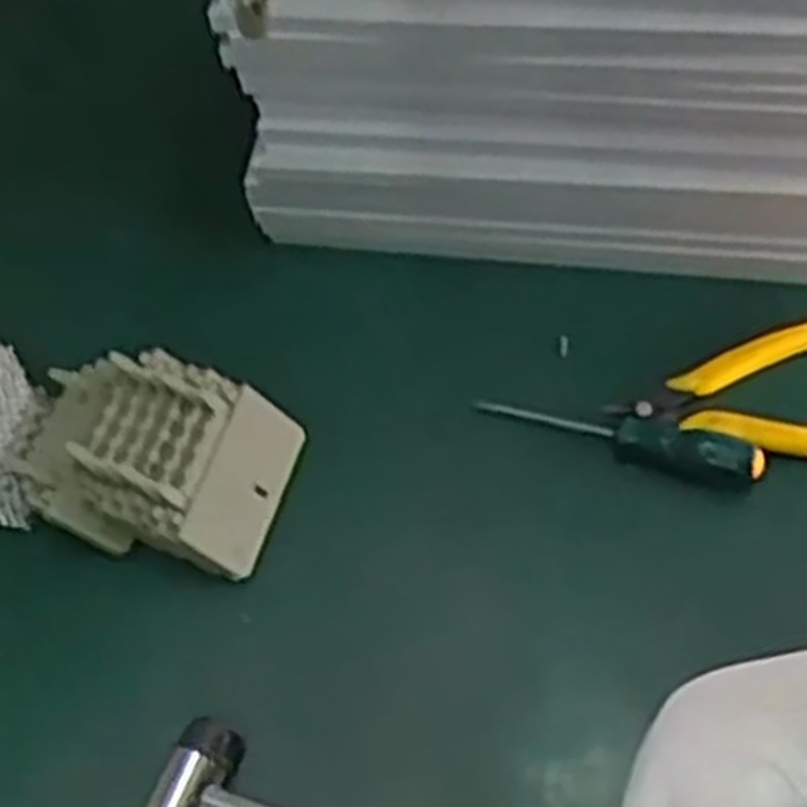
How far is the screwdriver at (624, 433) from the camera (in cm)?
57.6
